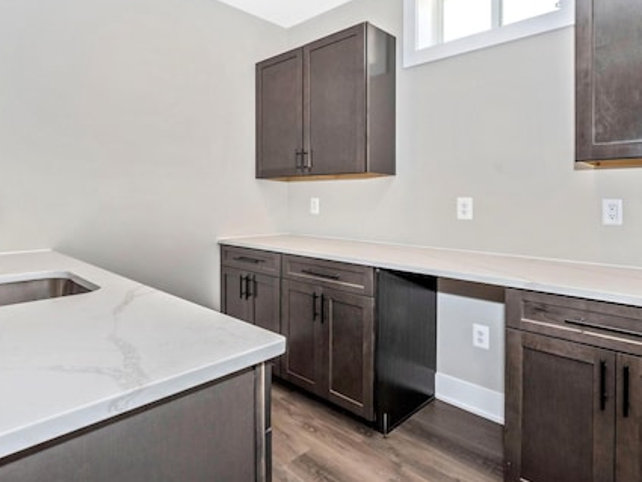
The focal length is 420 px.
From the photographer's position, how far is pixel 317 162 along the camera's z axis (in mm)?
2679

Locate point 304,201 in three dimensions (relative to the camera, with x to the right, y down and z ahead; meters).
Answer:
(-0.12, -0.31, 3.27)

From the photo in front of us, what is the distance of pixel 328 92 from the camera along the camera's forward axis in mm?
2569

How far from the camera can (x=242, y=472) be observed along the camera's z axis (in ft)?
2.61

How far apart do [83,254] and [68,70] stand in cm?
100

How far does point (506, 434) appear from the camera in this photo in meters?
1.62

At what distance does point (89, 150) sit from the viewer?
93.8 inches

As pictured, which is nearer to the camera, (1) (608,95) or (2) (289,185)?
(1) (608,95)

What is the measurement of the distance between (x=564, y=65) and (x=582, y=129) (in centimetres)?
49

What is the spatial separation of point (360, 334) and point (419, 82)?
1.52 m

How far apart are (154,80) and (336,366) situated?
202 centimetres

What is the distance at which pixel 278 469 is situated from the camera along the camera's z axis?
1.90 m

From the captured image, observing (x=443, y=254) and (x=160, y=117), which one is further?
(x=160, y=117)

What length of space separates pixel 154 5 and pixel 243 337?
100 inches

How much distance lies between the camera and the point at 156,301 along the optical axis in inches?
44.8

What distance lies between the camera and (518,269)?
1.74m

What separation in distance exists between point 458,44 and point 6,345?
7.69 feet

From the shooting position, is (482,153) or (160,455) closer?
(160,455)

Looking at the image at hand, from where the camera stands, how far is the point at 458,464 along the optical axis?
1901mm

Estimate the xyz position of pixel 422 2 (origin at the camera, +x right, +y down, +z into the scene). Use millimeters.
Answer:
(615, -1443, 2454)

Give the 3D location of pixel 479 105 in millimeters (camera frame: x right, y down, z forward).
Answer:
(864, -741, 2209)

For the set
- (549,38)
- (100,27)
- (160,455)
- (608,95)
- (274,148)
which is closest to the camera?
(160,455)

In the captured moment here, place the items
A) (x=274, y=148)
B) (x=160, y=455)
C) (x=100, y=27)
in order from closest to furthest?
1. (x=160, y=455)
2. (x=100, y=27)
3. (x=274, y=148)
